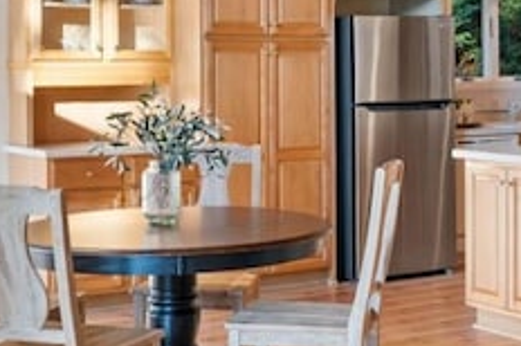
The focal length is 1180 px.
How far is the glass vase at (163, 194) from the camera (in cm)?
428.1
